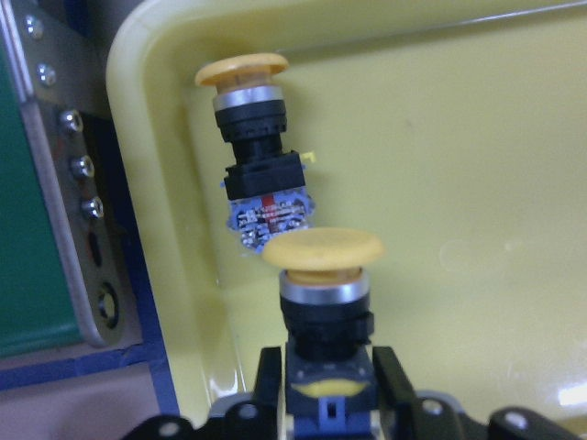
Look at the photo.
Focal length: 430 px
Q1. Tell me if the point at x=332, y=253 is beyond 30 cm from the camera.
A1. No.

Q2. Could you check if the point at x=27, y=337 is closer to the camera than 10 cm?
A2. No.

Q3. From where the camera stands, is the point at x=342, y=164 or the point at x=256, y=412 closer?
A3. The point at x=256, y=412.

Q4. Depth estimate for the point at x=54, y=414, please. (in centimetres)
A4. About 21.3 cm.

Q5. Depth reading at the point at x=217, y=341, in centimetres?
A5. About 19.8 cm.

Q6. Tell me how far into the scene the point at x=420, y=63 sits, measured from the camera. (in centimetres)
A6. About 19.9 cm.

